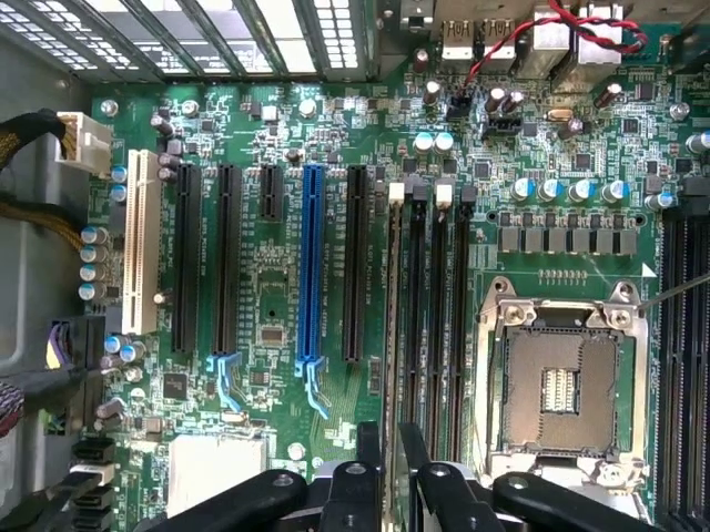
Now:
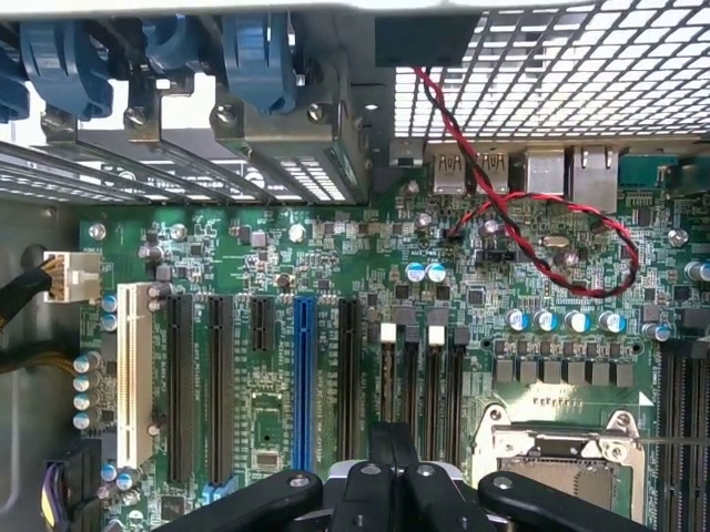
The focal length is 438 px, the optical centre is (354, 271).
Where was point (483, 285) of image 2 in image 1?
[489, 158]
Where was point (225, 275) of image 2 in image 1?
[235, 150]
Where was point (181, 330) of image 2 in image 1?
[190, 199]
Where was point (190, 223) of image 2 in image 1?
[202, 100]
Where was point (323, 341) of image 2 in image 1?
[330, 215]
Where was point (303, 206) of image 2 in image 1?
[314, 83]
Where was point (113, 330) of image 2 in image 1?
[122, 201]
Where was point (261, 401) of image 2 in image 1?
[267, 276]
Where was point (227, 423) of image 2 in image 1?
[233, 296]
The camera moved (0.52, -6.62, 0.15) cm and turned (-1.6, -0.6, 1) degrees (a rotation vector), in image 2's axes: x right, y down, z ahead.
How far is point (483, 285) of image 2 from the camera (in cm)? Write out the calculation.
Match in image 1: (489, 158)
Lens distortion: small
With the camera's turn undone = (489, 158) rotated by (1.6, 0.6, -1) degrees = (493, 142)
Disparity in y = 142 - 285 = -143 px
Pixels from centre = 142 - 271 = -129 px
Depth = (focal length * move down - pixels from centre * move ahead) / disparity = (438 * (-6.62) - (-129) * 0.15) / (-143) = (-2899.56 - (-19.35)) / (-143) = -2880.21 / (-143) = 20.1 cm
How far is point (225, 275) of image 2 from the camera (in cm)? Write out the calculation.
Match in image 1: (235, 150)
Lens distortion: small
With the camera's turn undone = (235, 150) rotated by (1.6, 0.6, -1) degrees = (237, 139)
Disparity in y = 139 - 275 = -136 px
Pixels from centre = 139 - 271 = -132 px
Depth = (focal length * move down - pixels from centre * move ahead) / disparity = (438 * (-6.62) - (-132) * 0.15) / (-136) = (-2899.56 - (-19.8)) / (-136) = -2879.76 / (-136) = 21.2 cm
